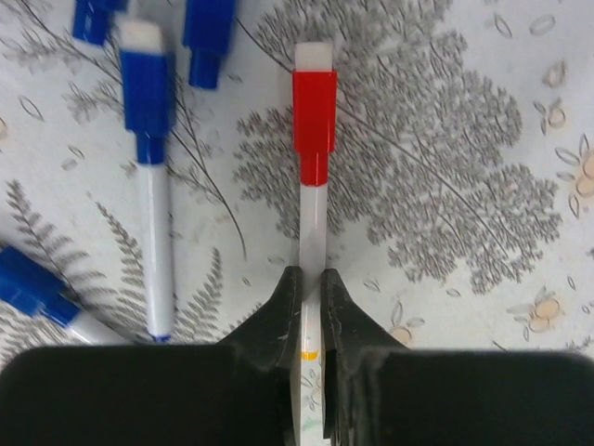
Q: what is distance of pixel (305, 239) to the camera
A: 25 centimetres
B: 14 centimetres
A: B
Q: Pixel (78, 135): less than 30 centimetres from camera?
A: No
B: Yes
A: B
Q: Report the depth value at pixel (443, 56).
A: 6 centimetres
B: 12 centimetres
A: B
